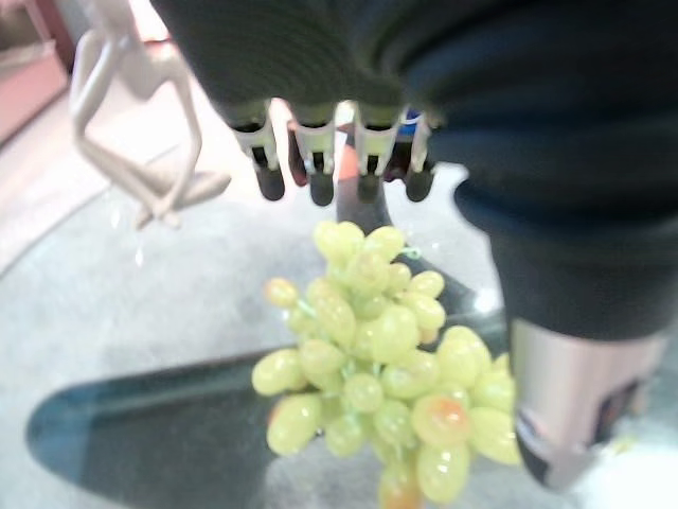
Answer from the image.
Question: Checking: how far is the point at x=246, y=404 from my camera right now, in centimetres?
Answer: approx. 22.8cm

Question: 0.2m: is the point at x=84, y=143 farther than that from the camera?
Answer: yep

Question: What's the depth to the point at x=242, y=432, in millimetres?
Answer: approx. 216mm

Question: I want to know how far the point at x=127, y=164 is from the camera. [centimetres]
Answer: approx. 32.4cm

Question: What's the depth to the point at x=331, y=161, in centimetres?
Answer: approx. 14.4cm

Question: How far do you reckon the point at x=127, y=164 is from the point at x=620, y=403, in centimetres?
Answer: approx. 39.5cm

